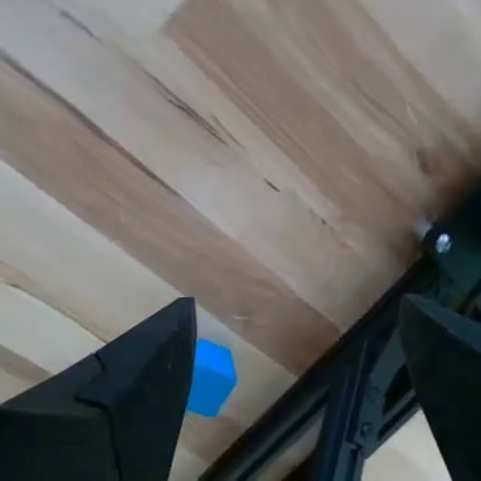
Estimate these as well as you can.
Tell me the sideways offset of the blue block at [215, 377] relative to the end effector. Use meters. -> left: 0.04 m
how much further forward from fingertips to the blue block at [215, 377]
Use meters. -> 0.11 m
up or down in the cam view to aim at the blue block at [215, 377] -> down
